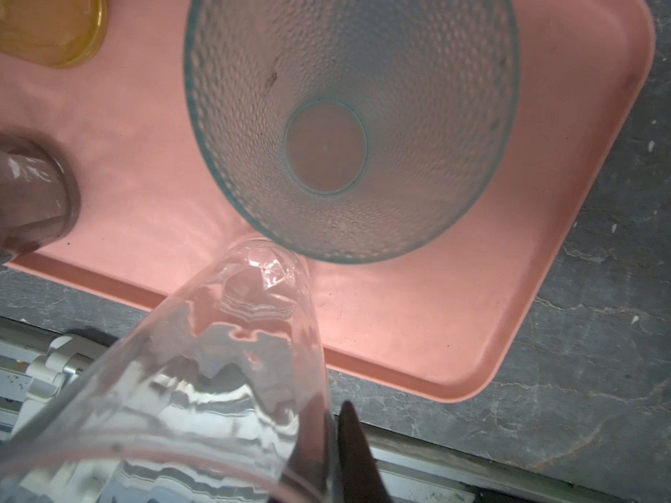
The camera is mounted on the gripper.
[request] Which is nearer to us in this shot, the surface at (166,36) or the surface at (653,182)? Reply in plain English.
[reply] The surface at (166,36), it seems.
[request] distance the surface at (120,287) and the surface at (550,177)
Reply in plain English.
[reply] Roughly 11.6 inches in a straight line.
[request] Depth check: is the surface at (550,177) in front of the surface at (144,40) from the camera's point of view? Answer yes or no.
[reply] No.
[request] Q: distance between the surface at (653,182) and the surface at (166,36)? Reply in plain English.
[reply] Roughly 13.2 inches in a straight line.
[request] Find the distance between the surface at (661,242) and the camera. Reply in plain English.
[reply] 8.7 inches from the camera.
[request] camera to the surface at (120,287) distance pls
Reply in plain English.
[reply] Its depth is about 7.0 inches.
